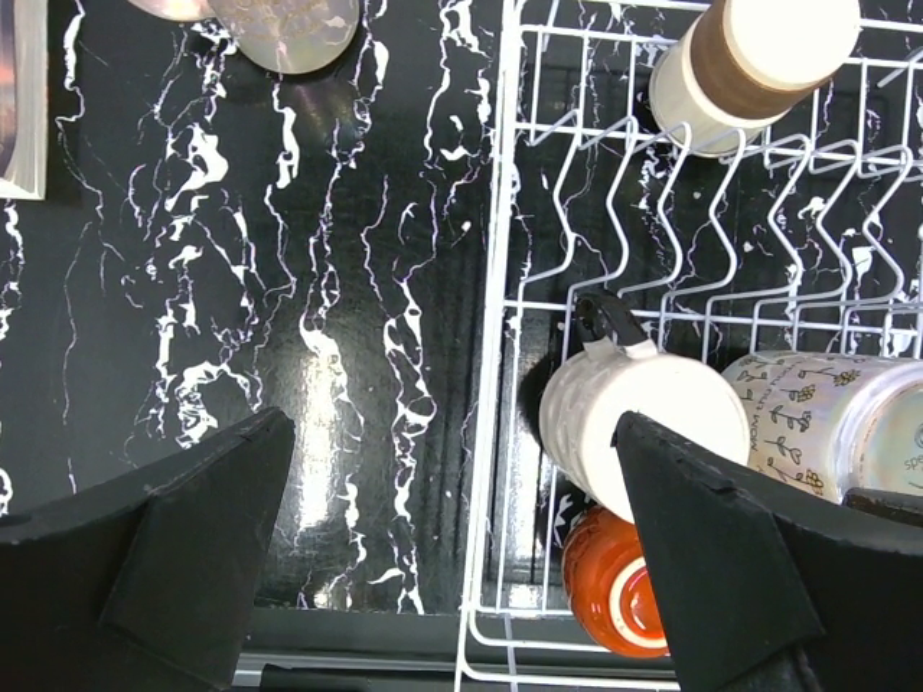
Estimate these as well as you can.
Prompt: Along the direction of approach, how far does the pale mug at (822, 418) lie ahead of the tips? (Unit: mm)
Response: 56

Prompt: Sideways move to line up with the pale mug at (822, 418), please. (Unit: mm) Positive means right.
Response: 161

